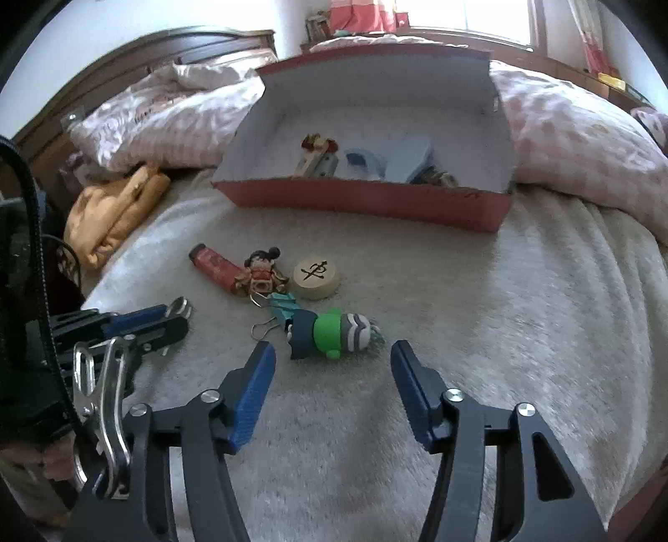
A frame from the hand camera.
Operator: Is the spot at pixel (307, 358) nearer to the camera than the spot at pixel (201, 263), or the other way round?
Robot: Pretty sure it's the spot at pixel (307, 358).
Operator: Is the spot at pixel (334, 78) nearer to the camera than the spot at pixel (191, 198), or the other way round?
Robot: Pretty sure it's the spot at pixel (334, 78).
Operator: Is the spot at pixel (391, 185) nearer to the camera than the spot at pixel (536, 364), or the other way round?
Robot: Pretty sure it's the spot at pixel (536, 364).
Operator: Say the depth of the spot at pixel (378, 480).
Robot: Estimated at 9.2 cm.
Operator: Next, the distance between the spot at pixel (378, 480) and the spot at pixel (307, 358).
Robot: About 7.9 cm apart.
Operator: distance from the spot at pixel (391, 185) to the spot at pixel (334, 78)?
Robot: That's roughly 19.0 cm.
